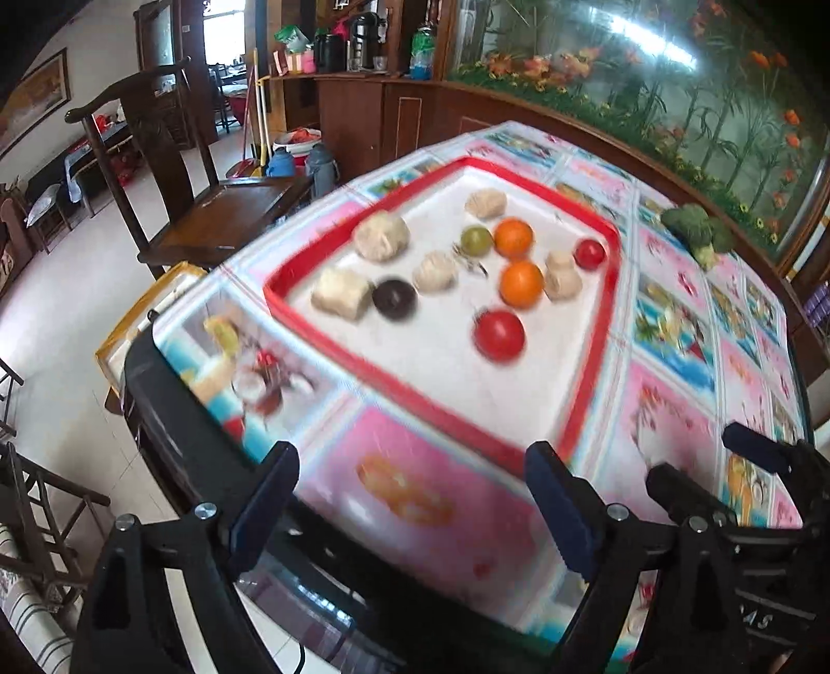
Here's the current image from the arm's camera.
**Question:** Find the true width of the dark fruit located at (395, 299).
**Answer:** 2.7cm

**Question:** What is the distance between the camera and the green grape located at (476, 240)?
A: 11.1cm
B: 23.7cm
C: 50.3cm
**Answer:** B

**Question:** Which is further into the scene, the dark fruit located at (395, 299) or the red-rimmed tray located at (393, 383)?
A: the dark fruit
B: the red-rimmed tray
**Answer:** A

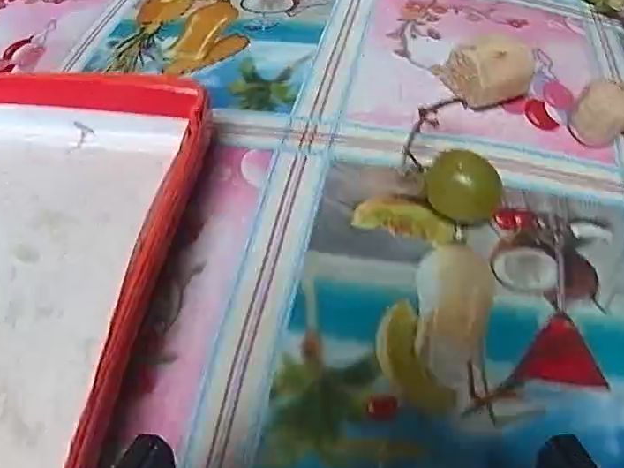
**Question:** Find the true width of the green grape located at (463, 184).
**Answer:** 2.8cm

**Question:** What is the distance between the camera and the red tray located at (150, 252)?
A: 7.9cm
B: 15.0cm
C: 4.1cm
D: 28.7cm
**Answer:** B

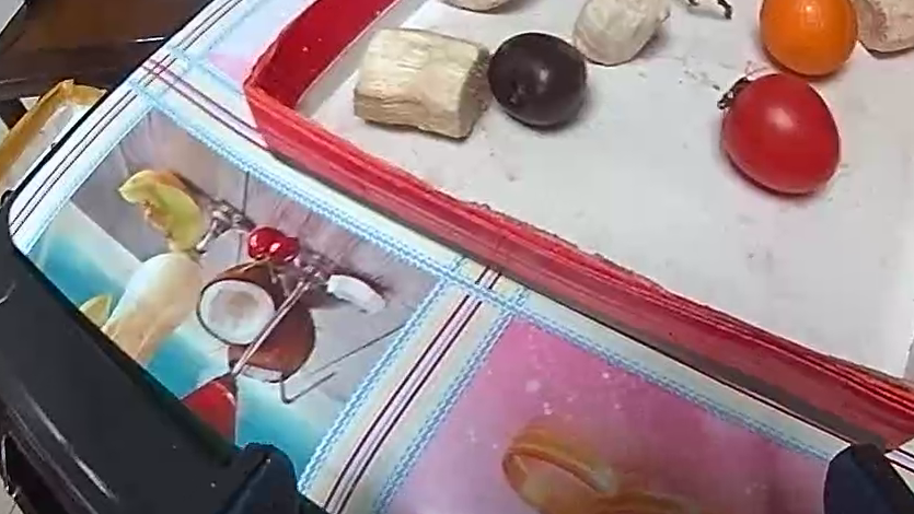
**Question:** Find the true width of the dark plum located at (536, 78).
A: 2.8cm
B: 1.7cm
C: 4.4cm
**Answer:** A

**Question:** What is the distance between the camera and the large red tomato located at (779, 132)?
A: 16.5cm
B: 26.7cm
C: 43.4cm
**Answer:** A

